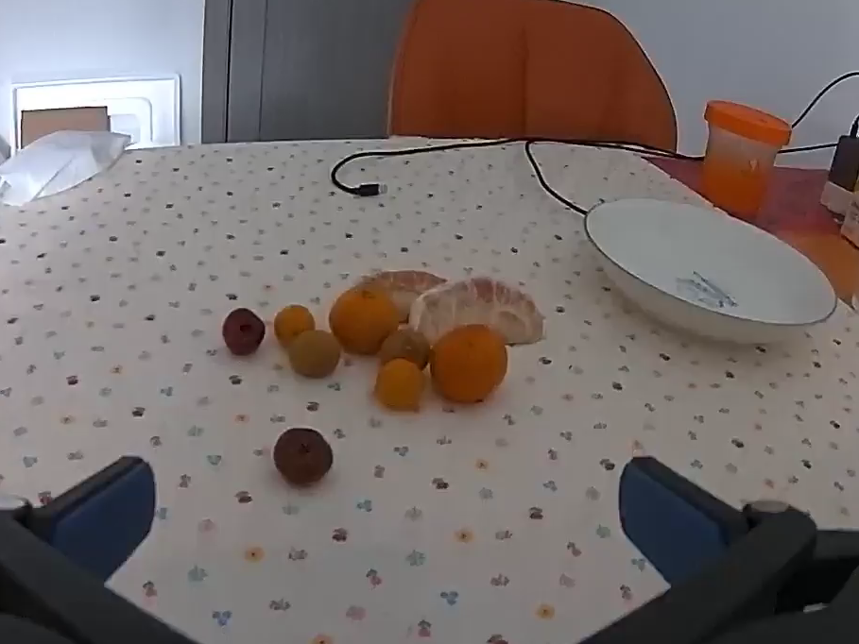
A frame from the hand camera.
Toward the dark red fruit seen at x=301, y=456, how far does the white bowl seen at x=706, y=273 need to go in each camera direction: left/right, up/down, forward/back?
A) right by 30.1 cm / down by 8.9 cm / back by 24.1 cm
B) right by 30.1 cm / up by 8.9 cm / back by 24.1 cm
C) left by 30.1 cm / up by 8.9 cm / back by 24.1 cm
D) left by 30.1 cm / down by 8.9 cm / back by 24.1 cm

D

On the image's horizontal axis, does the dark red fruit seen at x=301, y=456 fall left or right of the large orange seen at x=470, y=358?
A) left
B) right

A

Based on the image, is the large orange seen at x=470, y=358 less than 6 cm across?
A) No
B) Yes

B

